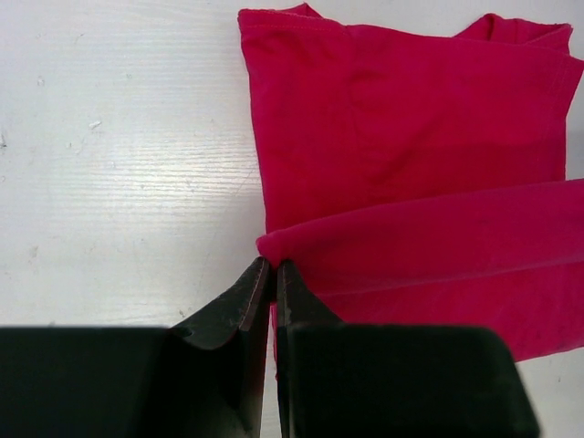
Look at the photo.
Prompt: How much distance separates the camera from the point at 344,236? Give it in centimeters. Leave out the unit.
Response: 15.7

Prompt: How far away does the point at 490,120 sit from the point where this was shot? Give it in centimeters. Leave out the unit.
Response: 25.9

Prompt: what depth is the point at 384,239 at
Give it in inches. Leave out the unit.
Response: 6.4

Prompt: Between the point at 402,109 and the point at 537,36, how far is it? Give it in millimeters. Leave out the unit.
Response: 119

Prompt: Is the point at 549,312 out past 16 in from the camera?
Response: No.

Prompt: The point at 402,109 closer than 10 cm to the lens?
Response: No.

